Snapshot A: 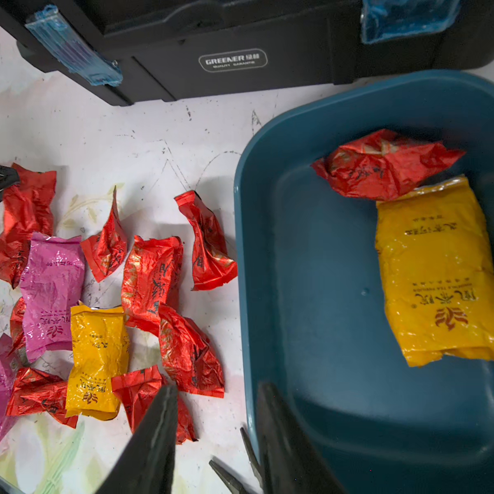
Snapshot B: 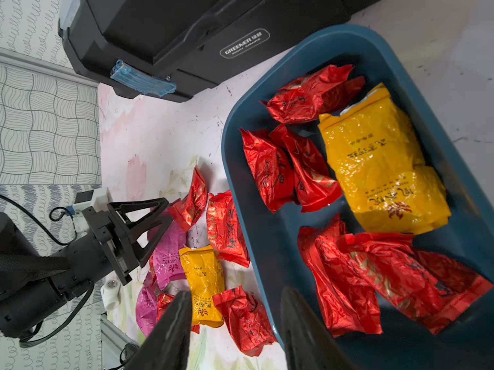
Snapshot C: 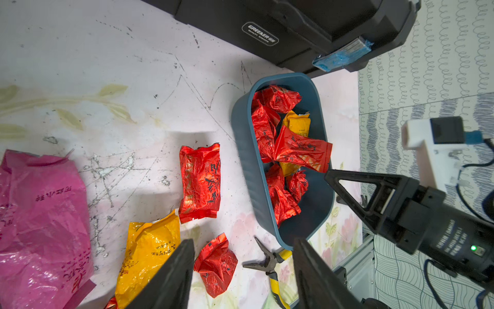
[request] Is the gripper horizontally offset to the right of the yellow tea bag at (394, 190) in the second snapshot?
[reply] No.
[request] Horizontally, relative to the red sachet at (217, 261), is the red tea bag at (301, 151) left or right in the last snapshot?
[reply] Right.
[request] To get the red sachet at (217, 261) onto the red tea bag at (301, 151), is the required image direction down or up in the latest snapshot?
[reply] Up.
